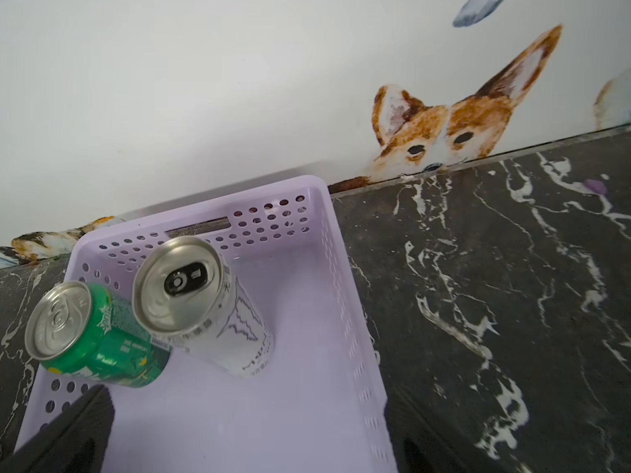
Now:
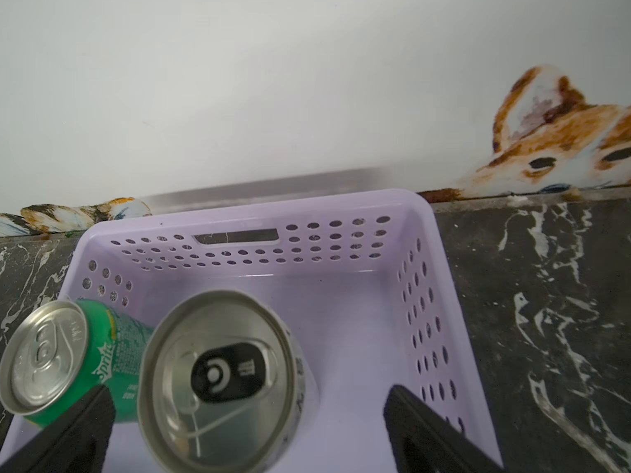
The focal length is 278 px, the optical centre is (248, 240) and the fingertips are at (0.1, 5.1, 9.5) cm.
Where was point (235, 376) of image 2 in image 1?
[190, 279]
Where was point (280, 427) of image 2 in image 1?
[216, 299]
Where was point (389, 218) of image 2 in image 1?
[304, 197]
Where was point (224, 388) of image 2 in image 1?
[184, 287]
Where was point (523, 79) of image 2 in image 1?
[379, 94]
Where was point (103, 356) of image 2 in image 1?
[104, 314]
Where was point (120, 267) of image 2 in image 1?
[108, 269]
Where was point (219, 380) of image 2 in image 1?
[181, 284]
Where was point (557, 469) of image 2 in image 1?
[435, 352]
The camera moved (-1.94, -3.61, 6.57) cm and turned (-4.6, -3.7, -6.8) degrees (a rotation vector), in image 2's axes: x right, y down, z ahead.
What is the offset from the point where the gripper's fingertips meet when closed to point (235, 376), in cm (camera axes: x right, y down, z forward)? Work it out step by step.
Same point in image 1: (190, 279)
Lens distortion: small
Without the rotation = (190, 279) rotated by (4.6, 3.7, 6.8) degrees = (206, 250)
Shift in y = 250 − 376 = -126 px
Pixels from centre = 250 − 240 = 10 px
Depth = (focal length × move down − pixels from centre × move ahead) / shift = (278 × (-3.61) − 10 × 6.57) / (-126) = (-1003.58 − 65.7) / (-126) = -1069.28 / (-126) = 8.5 cm
Right of the camera ≈ -0.4 cm
Down from the camera ≈ 3.9 cm
Offset = (right, down, depth) − fingertips = (-0.4, 3.9, 8.5) − (0.1, 5.1, 9.5) = (-0.5, -1.2, -1.0) cm
Would closing now pinch that exact spot? maybe
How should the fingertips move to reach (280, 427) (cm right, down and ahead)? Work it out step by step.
Same point in image 1: (216, 299)
Lens distortion: small
Without the rotation = (216, 299) rotated by (4.6, 3.7, 6.8) degrees = (229, 273)
Shift in y = 273 − 427 = -154 px
Pixels from centre = 273 − 240 = 33 px
Depth = (focal length × move down − pixels from centre × move ahead) / shift = (278 × (-3.61) − 33 × 6.57) / (-154) = (-1003.58 − 216.81) / (-154) = -1220.39 / (-154) = 7.9 cm
Right of the camera ≈ 0.9 cm
Down from the camera ≈ 5.0 cm
Offset = (right, down, depth) − fingertips = (0.9, 5.0, 7.9) − (0.1, 5.1, 9.5) = (0.8, -0.1, -1.6) cm
Would closing now pinch that exact spot? yes
